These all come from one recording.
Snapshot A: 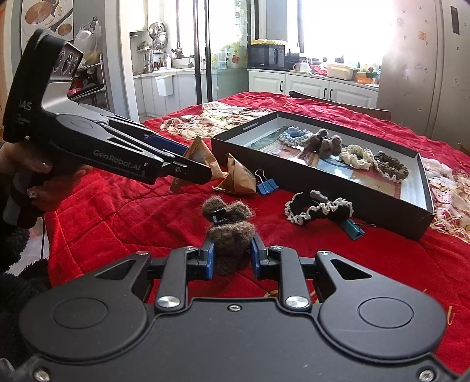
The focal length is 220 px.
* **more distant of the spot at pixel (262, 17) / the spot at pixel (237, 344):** The spot at pixel (262, 17).
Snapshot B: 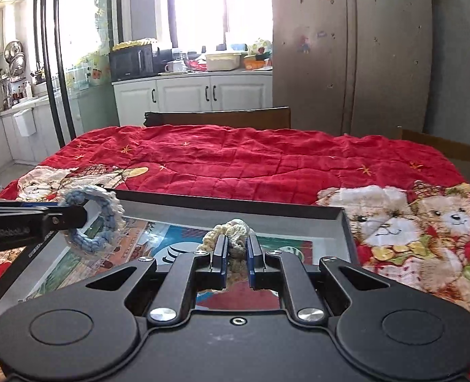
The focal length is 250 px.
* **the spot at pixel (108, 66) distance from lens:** 187.7 cm.
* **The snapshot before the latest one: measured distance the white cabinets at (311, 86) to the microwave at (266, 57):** 57.7 cm.
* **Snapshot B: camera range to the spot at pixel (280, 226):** 26.2 cm.
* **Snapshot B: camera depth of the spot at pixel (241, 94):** 165.3 cm.
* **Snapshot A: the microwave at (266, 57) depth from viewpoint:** 194.2 cm.
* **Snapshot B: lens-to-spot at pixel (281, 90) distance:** 125.2 cm.
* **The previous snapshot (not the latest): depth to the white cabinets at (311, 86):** 175.7 cm.
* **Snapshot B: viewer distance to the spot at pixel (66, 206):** 16.4 cm.
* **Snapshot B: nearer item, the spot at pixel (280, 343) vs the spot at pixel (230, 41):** The spot at pixel (280, 343).
